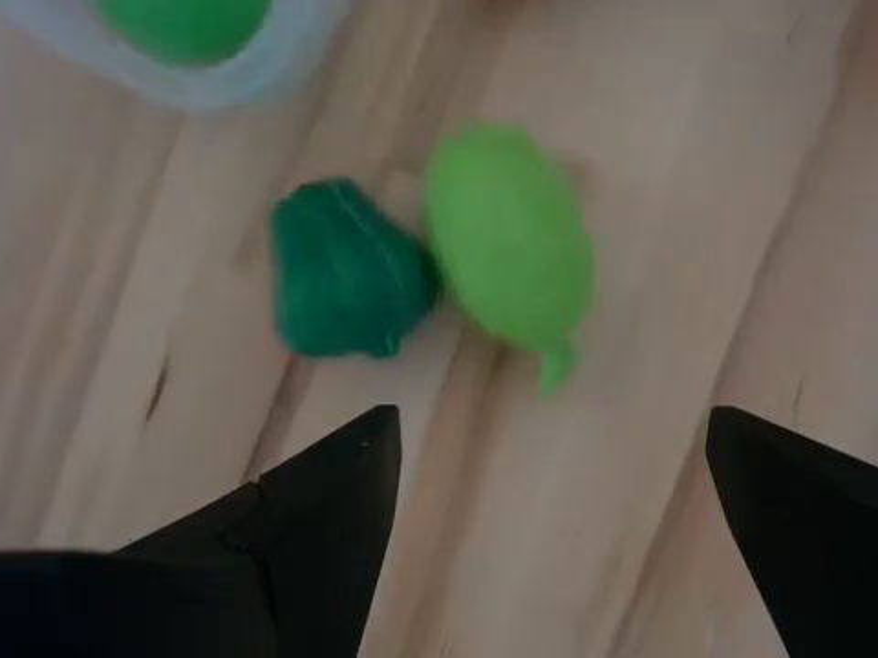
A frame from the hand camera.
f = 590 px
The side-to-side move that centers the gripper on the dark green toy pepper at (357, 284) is 5.1 cm left.
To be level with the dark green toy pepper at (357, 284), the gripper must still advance 6.7 cm.
